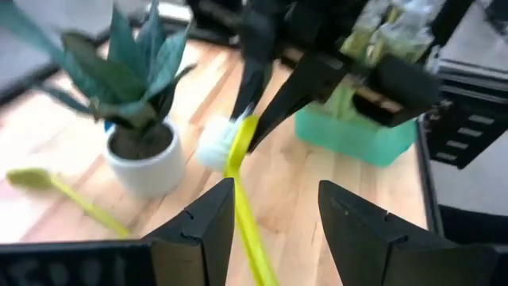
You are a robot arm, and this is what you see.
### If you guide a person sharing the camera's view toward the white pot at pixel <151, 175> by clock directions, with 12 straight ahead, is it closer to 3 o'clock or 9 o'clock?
9 o'clock

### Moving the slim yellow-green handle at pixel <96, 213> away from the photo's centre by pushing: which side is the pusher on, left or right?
right

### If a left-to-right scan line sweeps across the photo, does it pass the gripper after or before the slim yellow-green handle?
after

